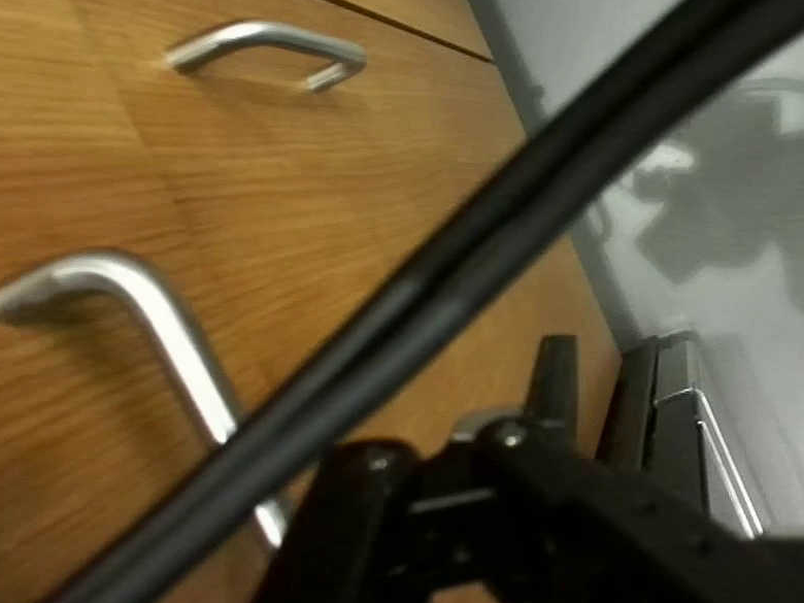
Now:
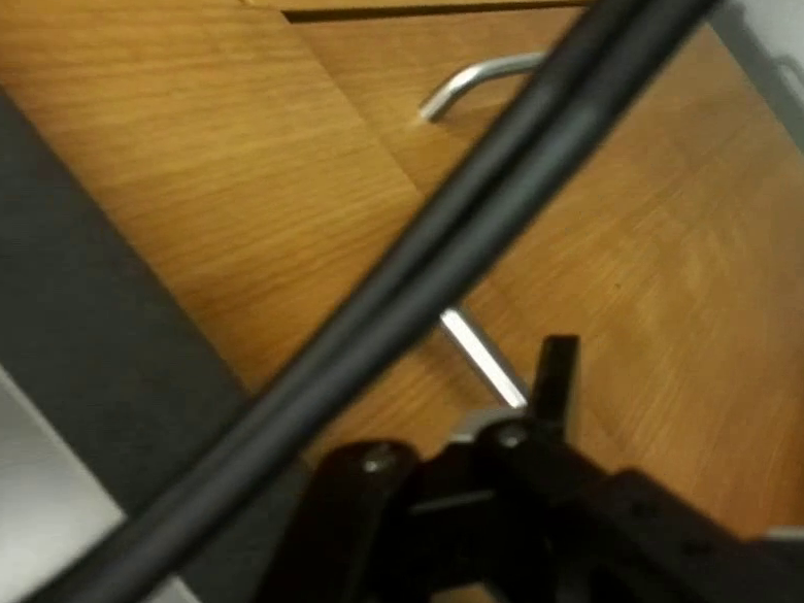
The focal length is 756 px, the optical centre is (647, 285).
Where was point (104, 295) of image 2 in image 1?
out of view
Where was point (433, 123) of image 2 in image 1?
[181, 73]
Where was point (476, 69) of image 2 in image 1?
[260, 26]
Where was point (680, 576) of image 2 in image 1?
on the gripper
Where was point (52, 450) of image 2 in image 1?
out of view
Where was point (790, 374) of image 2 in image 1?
hidden
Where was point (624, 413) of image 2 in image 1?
hidden
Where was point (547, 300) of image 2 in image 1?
[284, 326]
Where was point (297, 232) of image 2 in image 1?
out of view
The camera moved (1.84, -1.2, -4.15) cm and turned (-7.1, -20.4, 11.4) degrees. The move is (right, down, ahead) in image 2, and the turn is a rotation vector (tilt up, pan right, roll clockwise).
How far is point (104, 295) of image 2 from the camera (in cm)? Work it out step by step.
Match in image 1: out of view, so can't triangulate
Depth by eye ≈ 16.3 cm
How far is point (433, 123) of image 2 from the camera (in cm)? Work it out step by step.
Match in image 1: (181, 73)
Lens distortion: small
Without the rotation = (181, 73) rotated by (7.1, 20.4, -11.4) degrees = (450, 69)
Shift in y = 69 − 123 = -54 px
Pixels from centre = 69 − 285 = -216 px
Depth = (focal length × move down − pixels from centre × move ahead) ÷ shift = (756 × (-1.2) − (-216) × (-4.15)) ÷ (-54) = (-907.2 − 896.4) ÷ (-54) = -1803.6 ÷ (-54) = 33.4 cm
